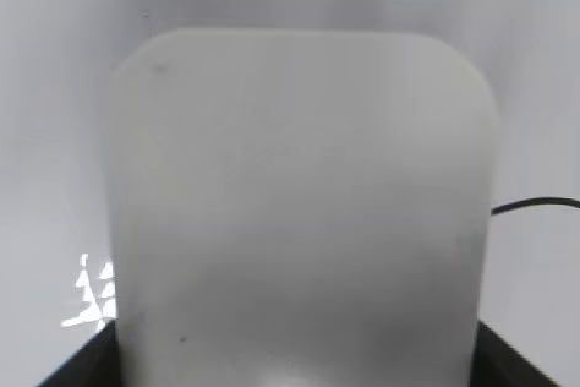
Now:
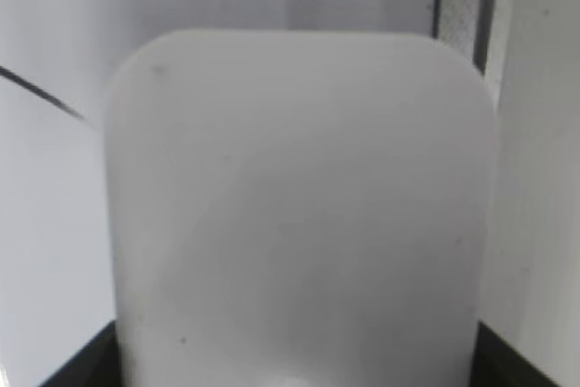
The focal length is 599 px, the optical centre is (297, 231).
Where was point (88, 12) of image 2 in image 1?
[504, 300]
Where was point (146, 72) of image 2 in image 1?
moved
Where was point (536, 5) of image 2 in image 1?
out of view
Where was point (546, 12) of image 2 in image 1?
out of view
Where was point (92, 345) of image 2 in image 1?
on the gripper
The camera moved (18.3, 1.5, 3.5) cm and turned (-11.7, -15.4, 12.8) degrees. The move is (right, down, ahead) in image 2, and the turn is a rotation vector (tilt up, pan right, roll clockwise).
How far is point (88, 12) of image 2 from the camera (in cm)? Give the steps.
Match in image 1: (504, 300)
Lens distortion: small
Without the rotation = (504, 300) rotated by (11.7, 15.4, -12.8) degrees = (707, 104)
Shift in x = 707 - 88 = 619 px
Pixels from centre = 707 - 297 = 410 px
Depth = (focal length * move right - pixels from centre * move ahead) / shift = (599 * 18.3 - 410 * 3.5) / 619 = (10961.7 - 1435) / 619 = 9526.7 / 619 = 15.4 cm
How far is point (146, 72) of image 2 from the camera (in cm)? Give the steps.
Match in image 1: it moved, so can't triangulate
Depth ~ 9.5 cm
